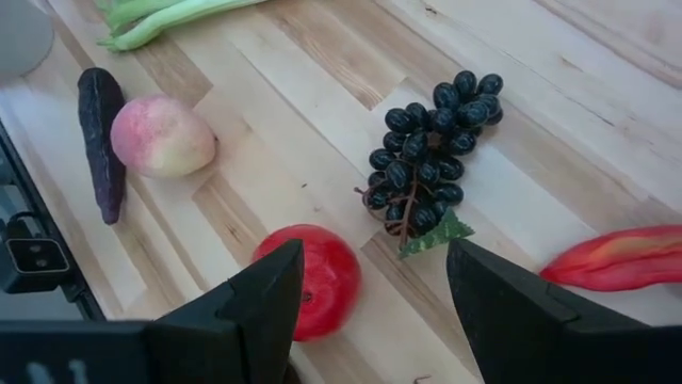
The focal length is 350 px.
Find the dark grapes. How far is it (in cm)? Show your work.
Position in the image: (433, 149)
Endpoints: (388, 233), (465, 71)
Size in pixels = √((465 − 388)² + (233 − 71)²) = 179 px
True size ≈ 12.8 cm
Depth = focal length × true size / size in pixels = 350 × 12.8 / 179 = 25.0 cm
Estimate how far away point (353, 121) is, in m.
0.305
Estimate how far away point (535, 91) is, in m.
0.268
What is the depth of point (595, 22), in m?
0.266
